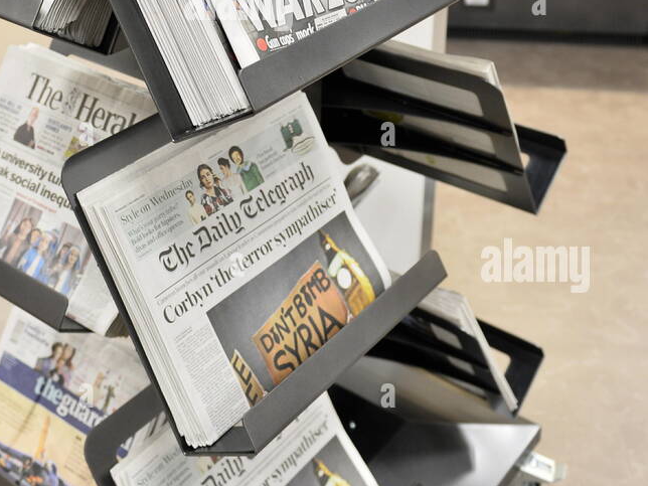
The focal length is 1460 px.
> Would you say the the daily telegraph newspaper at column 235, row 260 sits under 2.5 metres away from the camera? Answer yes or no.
yes
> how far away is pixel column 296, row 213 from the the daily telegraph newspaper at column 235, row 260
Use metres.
The estimated distance from pixel column 296, row 213 to the the daily telegraph newspaper at column 235, row 260 is 0.13 metres.
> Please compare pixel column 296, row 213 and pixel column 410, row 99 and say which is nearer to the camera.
In the depth comparison of pixel column 296, row 213 and pixel column 410, row 99, the closer one is pixel column 296, row 213.
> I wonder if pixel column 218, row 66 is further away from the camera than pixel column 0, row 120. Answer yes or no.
no
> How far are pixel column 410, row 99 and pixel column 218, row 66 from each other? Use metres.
A string stretched from pixel column 410, row 99 to pixel column 218, row 66 would measure 0.72 metres.
